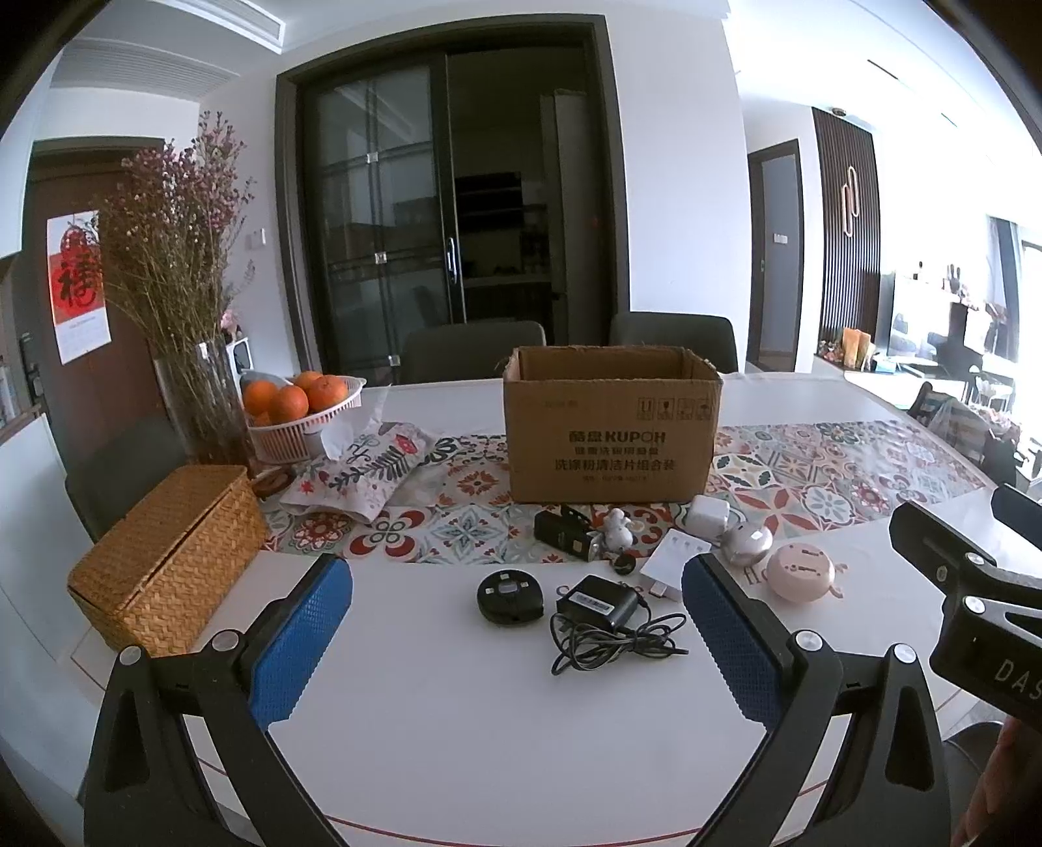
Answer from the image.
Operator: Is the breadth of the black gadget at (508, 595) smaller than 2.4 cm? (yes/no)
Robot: No.
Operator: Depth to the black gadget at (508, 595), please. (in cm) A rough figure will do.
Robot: 31 cm.
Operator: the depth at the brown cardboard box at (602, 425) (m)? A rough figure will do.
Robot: 0.40 m.
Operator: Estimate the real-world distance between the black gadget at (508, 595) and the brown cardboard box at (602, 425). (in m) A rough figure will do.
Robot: 0.19 m.
